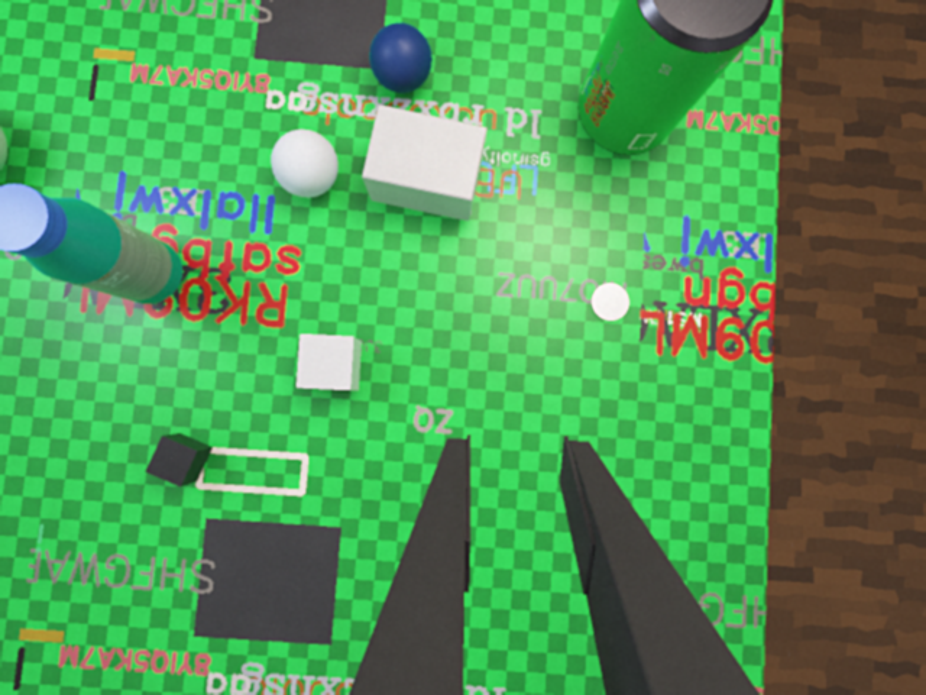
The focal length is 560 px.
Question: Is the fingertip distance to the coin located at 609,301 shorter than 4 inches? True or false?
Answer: false

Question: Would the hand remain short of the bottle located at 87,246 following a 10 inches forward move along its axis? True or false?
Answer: false

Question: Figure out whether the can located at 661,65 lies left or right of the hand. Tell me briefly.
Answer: Should be right.

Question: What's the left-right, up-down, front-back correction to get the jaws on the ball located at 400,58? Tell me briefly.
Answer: 2.1 inches left, 3.1 inches up and 11.4 inches forward in the gripper frame.

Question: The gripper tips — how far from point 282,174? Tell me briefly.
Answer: Looks like 11.1 inches.

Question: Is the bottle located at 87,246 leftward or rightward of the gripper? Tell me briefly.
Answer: Hmm, left.

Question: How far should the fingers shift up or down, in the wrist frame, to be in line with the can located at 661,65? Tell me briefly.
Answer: Shift 2.9 inches up to line up.

